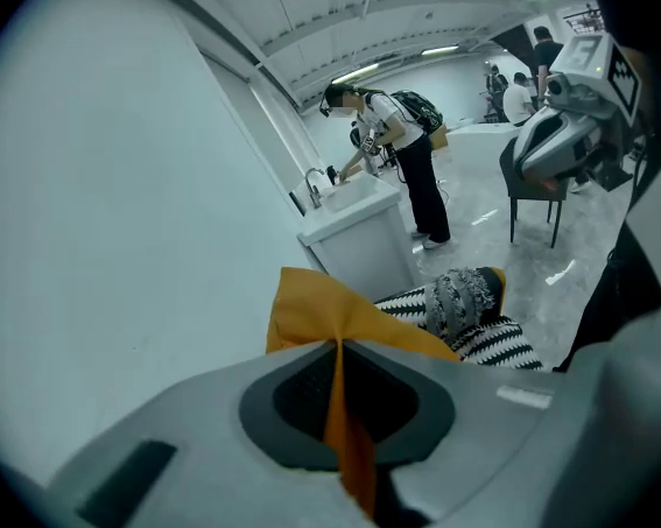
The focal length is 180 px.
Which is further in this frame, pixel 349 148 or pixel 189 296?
pixel 349 148

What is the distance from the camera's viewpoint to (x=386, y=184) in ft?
2.765

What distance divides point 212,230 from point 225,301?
0.566 feet

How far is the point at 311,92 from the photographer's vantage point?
3.423 metres

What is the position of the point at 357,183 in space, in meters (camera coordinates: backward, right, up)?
(-1.242, 0.202, 0.609)

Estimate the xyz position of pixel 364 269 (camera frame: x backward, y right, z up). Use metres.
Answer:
(-0.922, 0.179, -0.031)

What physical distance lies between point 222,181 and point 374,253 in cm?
72.1

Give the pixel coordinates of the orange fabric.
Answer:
[342,321]

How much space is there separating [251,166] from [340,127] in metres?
4.340

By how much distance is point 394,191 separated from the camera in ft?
2.346

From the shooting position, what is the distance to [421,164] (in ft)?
4.010

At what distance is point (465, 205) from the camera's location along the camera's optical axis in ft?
5.441

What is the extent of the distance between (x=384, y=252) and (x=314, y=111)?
4.839 m

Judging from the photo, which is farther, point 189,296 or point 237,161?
point 237,161

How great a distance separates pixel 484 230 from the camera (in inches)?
51.42

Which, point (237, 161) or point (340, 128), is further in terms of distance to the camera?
point (340, 128)

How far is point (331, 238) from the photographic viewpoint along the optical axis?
0.819m

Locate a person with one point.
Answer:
[403,147]

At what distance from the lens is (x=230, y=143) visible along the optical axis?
1.775 feet
